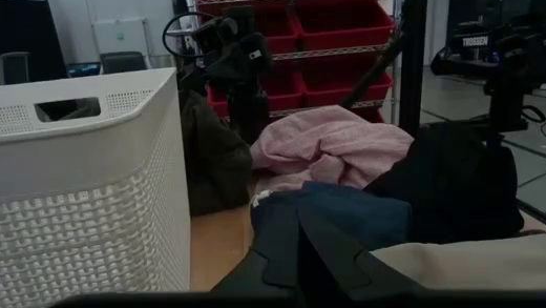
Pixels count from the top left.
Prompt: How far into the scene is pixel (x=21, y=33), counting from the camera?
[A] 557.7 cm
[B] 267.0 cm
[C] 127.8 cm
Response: [B]

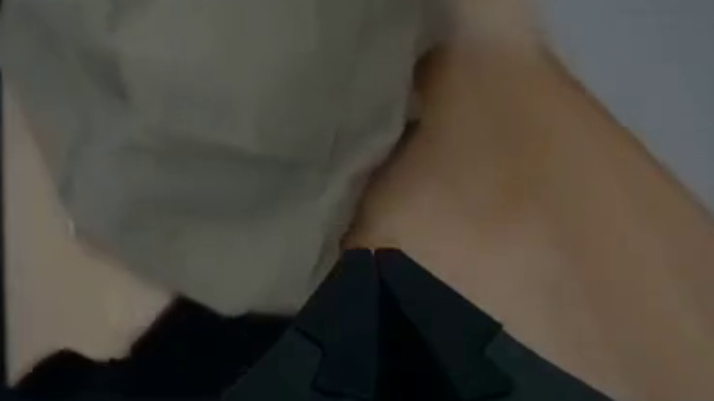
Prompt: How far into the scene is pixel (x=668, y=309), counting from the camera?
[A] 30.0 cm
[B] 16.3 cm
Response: [A]

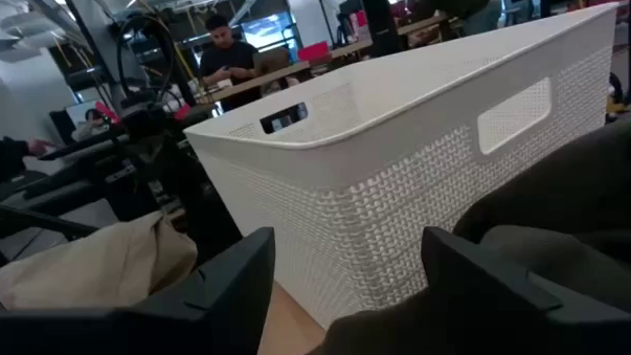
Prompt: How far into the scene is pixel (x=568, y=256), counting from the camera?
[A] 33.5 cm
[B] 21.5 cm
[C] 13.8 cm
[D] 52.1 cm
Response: [C]

